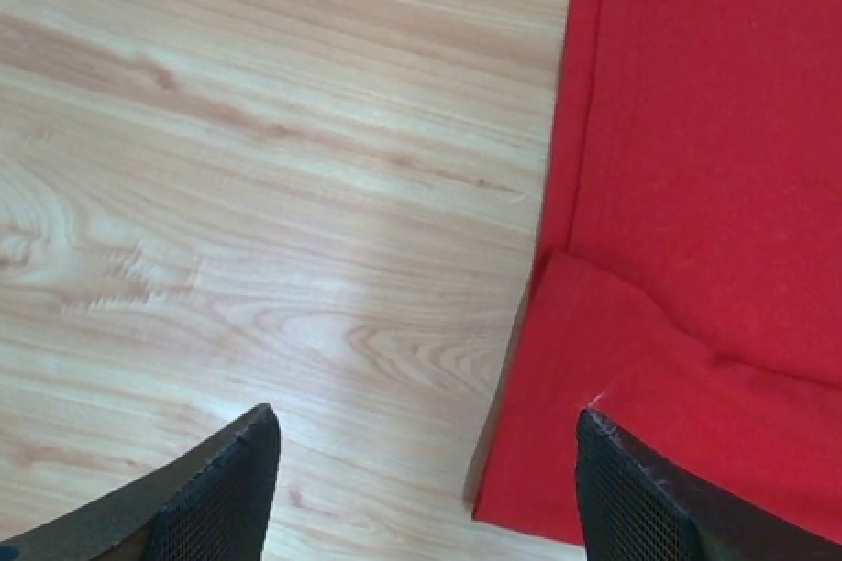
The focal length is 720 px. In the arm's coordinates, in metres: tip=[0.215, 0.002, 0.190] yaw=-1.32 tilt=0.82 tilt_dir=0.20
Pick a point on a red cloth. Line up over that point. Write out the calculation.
Red cloth: at (771, 275)
Spot straight below the gripper: (410, 360)
Gap right in the image: about 0.170 m
Gap up in the image: about 0.040 m
Image right, in the arm's axes = (cos(yaw), sin(yaw)) = (cos(-1.32), sin(-1.32)) = (0.248, -0.969)
Image up, in the arm's axes = (-sin(yaw), cos(yaw)) = (0.969, 0.248)
Move = gap right * image right + gap up * image up = 0.170 * (0.248, -0.969) + 0.040 * (0.969, 0.248) = (0.081, -0.155) m
Target = tip + move = (0.215, 0.002) + (0.081, -0.155) = (0.296, -0.153) m
Length of the move = sqrt(0.081^2 + (-0.155)^2) = 0.175 m
Lined up before moving (within 0.02 m)? 0.175 >= 0.02, so no
